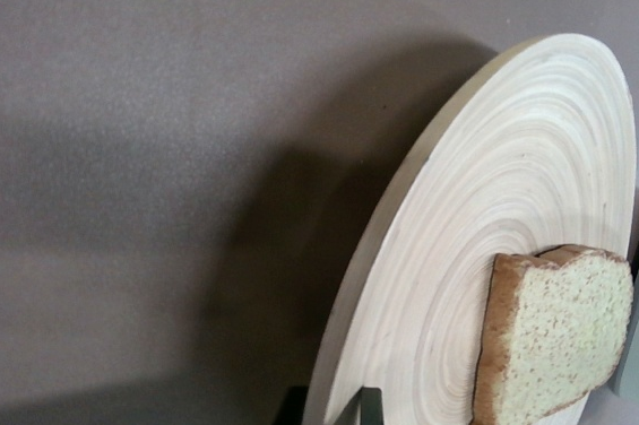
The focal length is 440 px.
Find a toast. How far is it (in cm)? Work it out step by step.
Location: (554, 340)
Edges: (540, 418), (568, 245)
Size in pixels = √((568 - 540)² + (418 - 245)²) = 175 px
Real size ≈ 10.6 cm
Depth = focal length × real size / size in pixels = 440 × 10.6 / 175 = 26.7 cm
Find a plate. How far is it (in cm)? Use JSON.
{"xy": [494, 216], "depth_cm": 21.1}
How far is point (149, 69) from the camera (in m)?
0.114
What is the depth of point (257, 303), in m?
0.155
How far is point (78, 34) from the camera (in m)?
0.102
